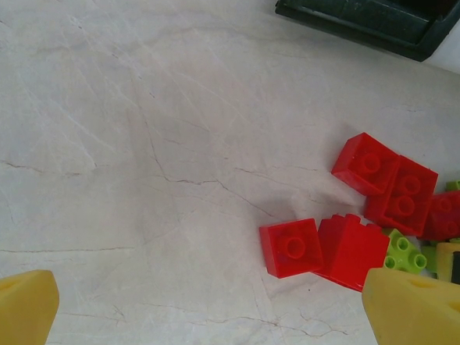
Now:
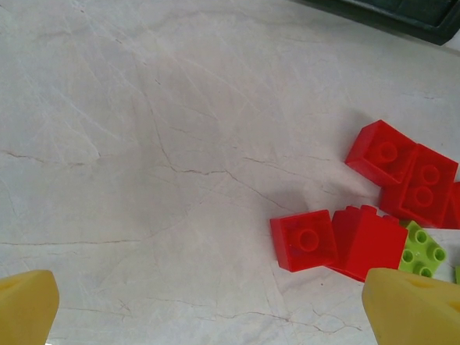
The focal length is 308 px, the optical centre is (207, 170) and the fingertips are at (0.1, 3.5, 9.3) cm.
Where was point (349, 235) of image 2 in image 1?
[334, 242]
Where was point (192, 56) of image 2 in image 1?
[185, 70]
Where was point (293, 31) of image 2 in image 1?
[282, 47]
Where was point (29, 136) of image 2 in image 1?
[27, 147]
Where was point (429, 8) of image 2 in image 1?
[409, 27]
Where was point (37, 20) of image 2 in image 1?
[36, 36]
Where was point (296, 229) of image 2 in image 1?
[284, 237]
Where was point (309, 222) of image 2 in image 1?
[296, 230]
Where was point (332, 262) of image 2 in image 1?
[318, 269]
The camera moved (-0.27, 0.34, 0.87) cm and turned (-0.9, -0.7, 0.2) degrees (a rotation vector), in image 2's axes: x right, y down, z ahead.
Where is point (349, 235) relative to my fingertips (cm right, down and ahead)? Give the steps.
Same point in image 1: (334, 242)
Lens distortion: small
Without the rotation = (334, 242) rotated by (0.9, 0.7, -0.2) degrees = (338, 237)
Parallax in x = 338 - 349 = -11 px
Pixels from centre = 338 - 207 = 131 px
Depth = (focal length · move right - pixels from centre · move ahead) / parallax = (308 · (-0.27) - 131 · 0.87) / (-11) = (-83.16 - 113.97) / (-11) = -197.13 / (-11) = 17.9 cm
Right of the camera = (x - centre x) · depth / focal length = (349 - 207) · 17.9 / 308 = 8.3 cm
Down from the camera = (y - centre y) · depth / focal length = (235 - 170) · 17.9 / 308 = 3.8 cm
From the fingertips = (right, down, depth) - fingertips = (8.3, 3.8, 17.9) - (0.1, 3.5, 9.3) = (8.2, 0.3, 8.6) cm
Would the fingertips close on that exact spot? no
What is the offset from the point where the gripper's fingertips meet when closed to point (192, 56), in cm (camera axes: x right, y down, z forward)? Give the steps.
Same point in image 1: (185, 70)
Lens distortion: small
Without the rotation = (185, 70) rotated by (0.9, 0.7, -0.2) degrees = (188, 65)
Parallax in y = 65 - 56 = 9 px, too small to triangulate
Depth ≈ 21.5 cm
Right of the camera = (x - centre x) · depth / focal length = (192 - 207) · 21.5 / 308 = -1.0 cm
Down from the camera = (y - centre y) · depth / focal length = (56 - 170) · 21.5 / 308 = -8.0 cm
From the fingertips = (right, down, depth) - fingertips = (-1.0, -8.0, 21.5) - (0.1, 3.5, 9.3) = (-1.1, -11.5, 12.2) cm
Would the fingertips close on that exact spot? no
